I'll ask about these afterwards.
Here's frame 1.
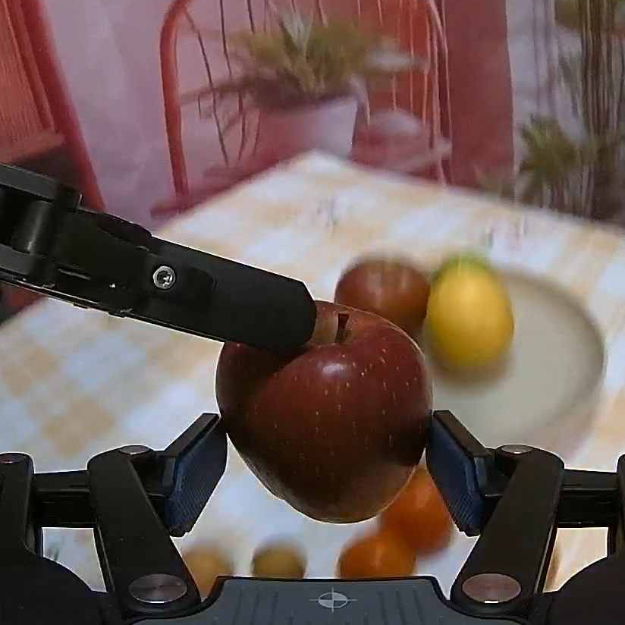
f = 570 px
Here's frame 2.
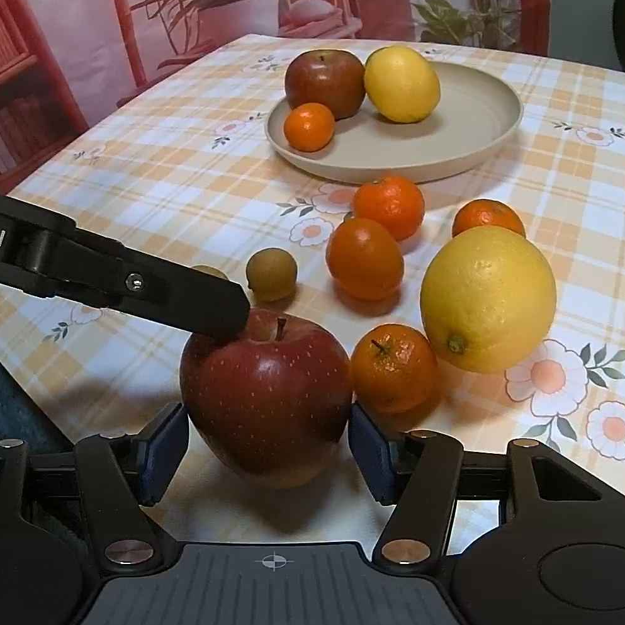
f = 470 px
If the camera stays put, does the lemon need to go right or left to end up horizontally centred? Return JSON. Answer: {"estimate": "left"}
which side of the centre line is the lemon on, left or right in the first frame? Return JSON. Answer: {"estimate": "right"}
